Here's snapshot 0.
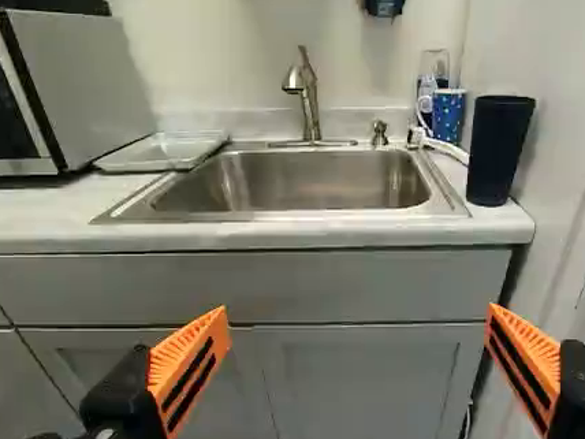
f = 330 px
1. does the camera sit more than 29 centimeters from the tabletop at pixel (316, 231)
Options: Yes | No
Yes
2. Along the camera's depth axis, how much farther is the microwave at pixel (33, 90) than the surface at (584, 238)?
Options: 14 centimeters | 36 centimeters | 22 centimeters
36 centimeters
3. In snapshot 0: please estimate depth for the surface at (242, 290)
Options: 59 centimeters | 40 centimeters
59 centimeters
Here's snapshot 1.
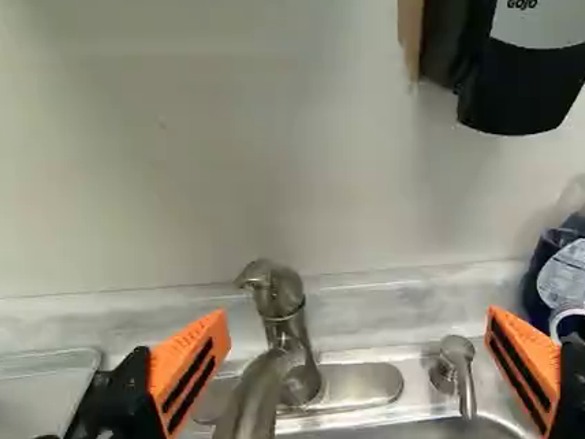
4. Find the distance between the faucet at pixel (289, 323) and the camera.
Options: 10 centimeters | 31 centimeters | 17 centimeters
31 centimeters
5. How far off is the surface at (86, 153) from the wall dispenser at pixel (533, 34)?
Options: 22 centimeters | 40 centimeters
40 centimeters
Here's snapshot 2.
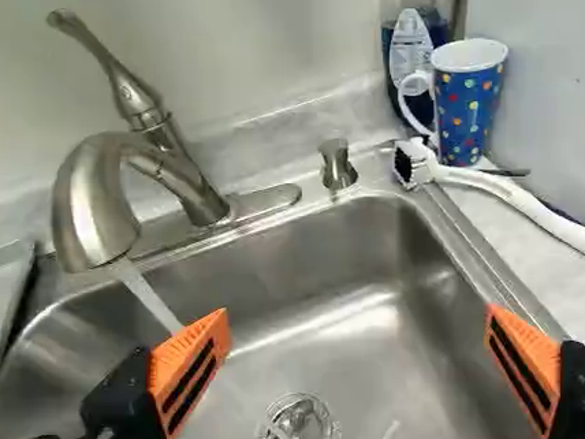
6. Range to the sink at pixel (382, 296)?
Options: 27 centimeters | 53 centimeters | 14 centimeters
53 centimeters
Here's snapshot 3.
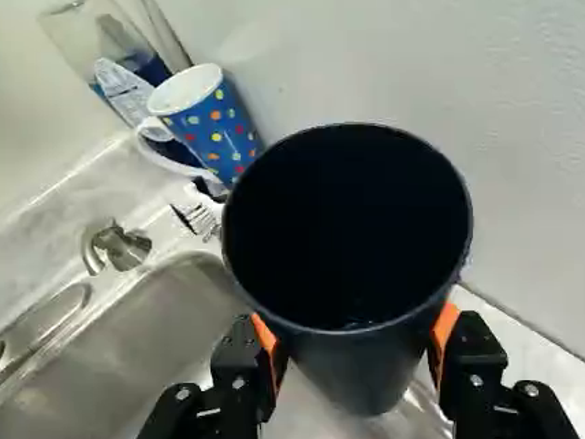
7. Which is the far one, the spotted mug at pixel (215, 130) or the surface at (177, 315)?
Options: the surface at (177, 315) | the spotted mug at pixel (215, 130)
the surface at (177, 315)
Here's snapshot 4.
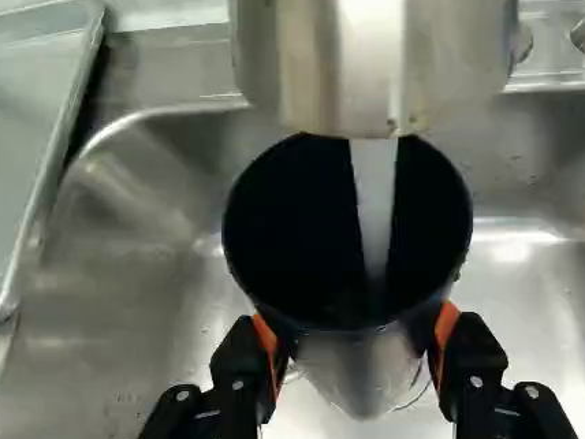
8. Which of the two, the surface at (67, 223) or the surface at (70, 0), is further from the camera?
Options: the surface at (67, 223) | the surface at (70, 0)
the surface at (70, 0)
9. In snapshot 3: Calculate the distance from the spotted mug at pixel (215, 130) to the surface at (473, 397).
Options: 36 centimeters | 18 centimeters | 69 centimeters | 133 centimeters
36 centimeters
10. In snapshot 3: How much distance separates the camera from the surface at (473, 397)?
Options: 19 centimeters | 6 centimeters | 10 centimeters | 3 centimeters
10 centimeters
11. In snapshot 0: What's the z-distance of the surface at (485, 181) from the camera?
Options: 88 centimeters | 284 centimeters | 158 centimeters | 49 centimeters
49 centimeters
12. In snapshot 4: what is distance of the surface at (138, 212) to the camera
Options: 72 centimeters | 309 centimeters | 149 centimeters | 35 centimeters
35 centimeters
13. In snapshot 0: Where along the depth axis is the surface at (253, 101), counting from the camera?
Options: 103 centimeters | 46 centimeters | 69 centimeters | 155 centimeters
103 centimeters
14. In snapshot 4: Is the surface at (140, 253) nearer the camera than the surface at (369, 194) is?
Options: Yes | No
No
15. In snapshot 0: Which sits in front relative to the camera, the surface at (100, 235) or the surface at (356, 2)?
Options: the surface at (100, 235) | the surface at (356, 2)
the surface at (100, 235)
